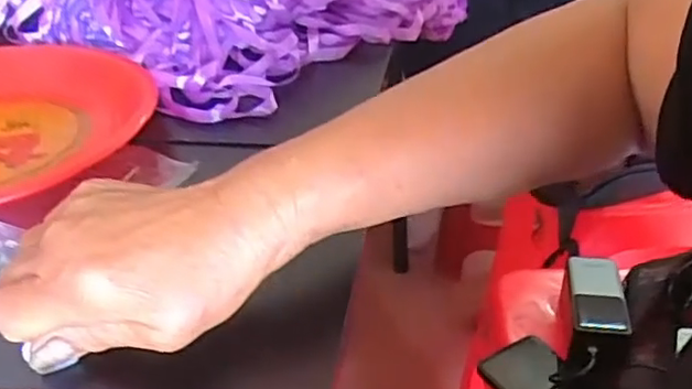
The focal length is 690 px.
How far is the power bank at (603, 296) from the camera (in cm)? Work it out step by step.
Edges: (599, 258), (599, 333)
Real size ≈ 7.6 cm
Size in pixels = 333 − 258 = 75 px
Distance = focal length × real size / size in pixels = 690 × 7.6 / 75 = 69.9 cm
